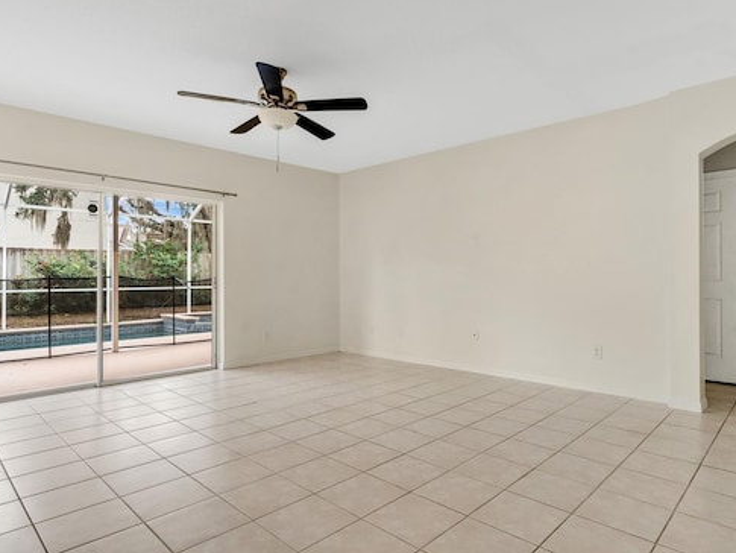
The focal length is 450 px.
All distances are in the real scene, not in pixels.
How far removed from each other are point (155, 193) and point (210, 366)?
2.17 meters

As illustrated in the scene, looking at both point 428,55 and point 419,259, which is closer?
point 428,55

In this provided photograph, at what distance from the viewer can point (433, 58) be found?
3.26m

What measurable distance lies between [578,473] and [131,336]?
6291 mm

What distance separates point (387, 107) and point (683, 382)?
3.53 m

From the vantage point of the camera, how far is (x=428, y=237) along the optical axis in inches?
229

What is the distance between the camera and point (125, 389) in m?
4.87

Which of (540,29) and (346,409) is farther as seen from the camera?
(346,409)

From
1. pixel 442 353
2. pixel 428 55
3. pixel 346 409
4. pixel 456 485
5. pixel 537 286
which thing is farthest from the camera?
pixel 442 353

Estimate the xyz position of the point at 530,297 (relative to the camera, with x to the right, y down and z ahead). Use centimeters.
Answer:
(176, 22, 480)

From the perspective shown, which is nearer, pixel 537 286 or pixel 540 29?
pixel 540 29

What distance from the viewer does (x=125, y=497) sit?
99.0 inches

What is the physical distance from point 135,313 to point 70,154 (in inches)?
94.5

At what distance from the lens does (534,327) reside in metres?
4.76

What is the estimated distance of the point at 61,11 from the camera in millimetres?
2777

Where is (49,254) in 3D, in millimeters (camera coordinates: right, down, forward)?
(-3482, -246, 5220)

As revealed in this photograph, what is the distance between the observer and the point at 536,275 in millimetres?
4741

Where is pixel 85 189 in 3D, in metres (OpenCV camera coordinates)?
(-2.86, -0.89, 4.80)

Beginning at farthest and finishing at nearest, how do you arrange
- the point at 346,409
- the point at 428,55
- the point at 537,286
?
1. the point at 537,286
2. the point at 346,409
3. the point at 428,55

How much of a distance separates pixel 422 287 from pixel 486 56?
3.20 metres

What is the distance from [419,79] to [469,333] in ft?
9.77

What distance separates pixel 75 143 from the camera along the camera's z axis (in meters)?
4.69

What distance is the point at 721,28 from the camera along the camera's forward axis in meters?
2.75
